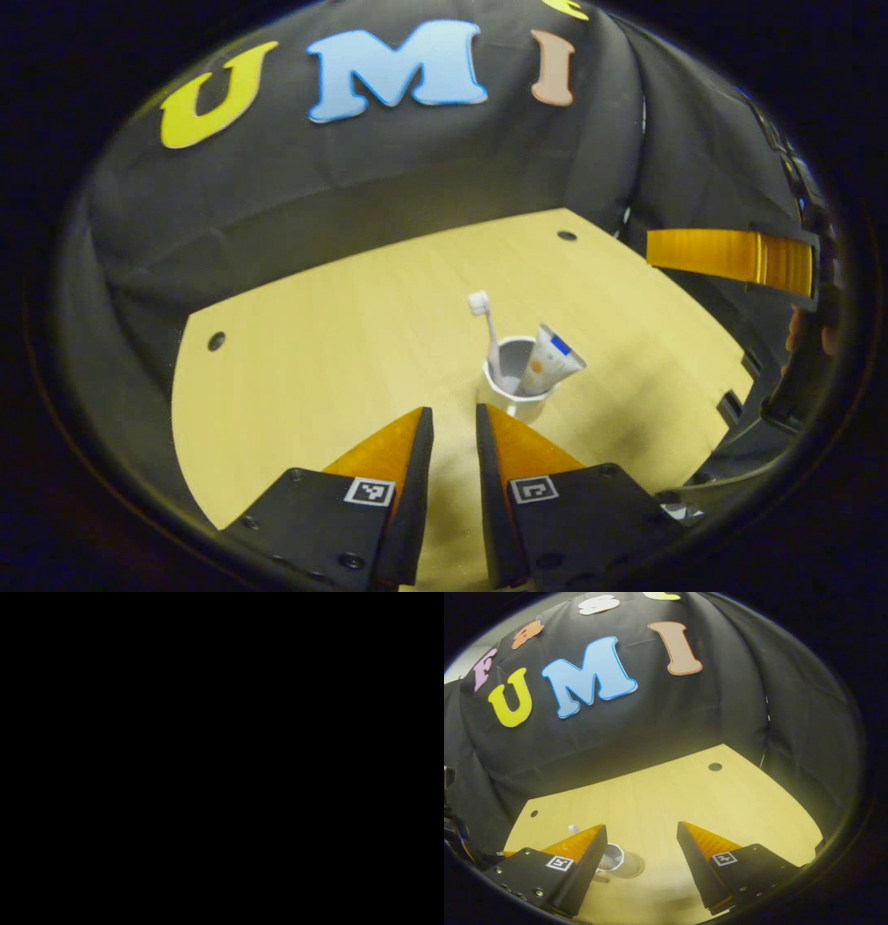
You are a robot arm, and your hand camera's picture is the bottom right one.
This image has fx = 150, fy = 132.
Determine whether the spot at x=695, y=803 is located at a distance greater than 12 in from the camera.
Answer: Yes.
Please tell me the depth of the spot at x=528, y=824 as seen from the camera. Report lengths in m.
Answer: 0.383 m from the camera.
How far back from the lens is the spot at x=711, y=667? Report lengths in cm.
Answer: Close to 51.8 cm.
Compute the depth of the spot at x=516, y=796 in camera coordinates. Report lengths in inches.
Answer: Its depth is about 21.4 in.
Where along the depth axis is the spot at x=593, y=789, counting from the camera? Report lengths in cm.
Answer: The spot at x=593, y=789 sits about 58.9 cm away.
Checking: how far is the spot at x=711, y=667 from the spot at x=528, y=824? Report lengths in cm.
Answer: approx 113.8 cm
